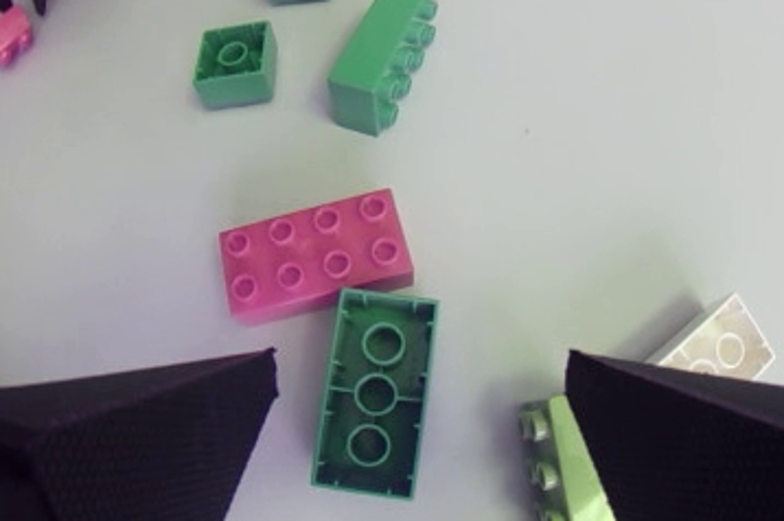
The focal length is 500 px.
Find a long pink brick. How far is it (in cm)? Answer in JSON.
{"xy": [327, 248], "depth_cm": 16.3}
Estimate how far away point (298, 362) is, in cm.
16.8
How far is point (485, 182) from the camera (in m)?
0.194
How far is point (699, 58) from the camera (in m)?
0.227
